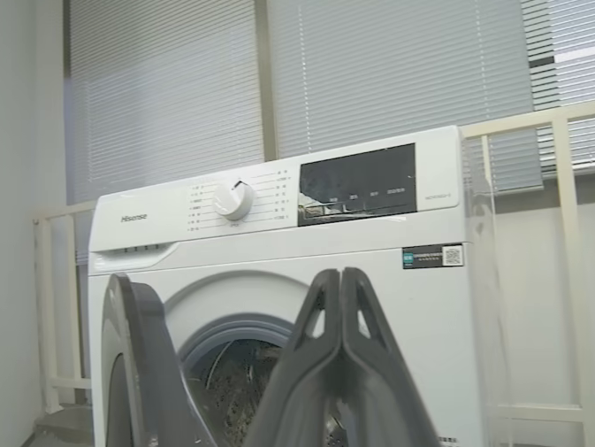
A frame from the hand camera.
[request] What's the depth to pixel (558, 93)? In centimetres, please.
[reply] 104.2 cm.
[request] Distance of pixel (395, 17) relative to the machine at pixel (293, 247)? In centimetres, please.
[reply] 98.2 cm.
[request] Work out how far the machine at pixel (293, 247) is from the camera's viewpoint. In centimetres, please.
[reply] 51.4 cm.
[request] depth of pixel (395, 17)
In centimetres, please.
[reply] 121.9 cm.
